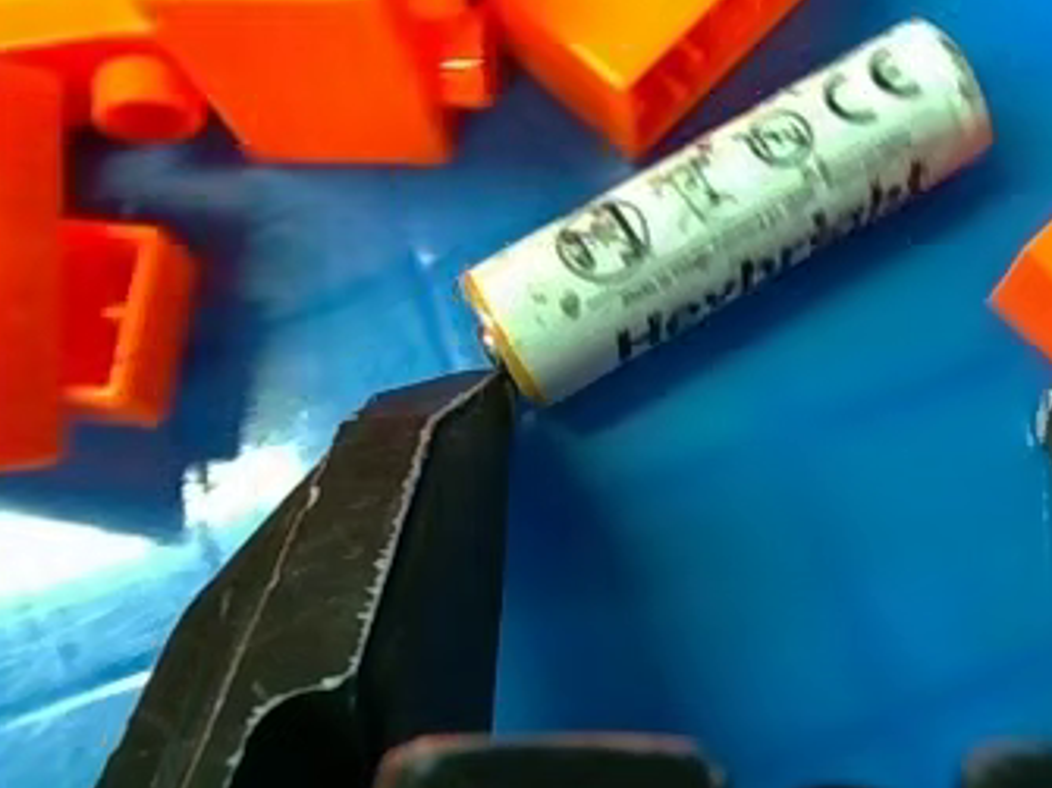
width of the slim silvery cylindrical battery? 1.3 centimetres
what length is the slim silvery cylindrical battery 4.6 centimetres
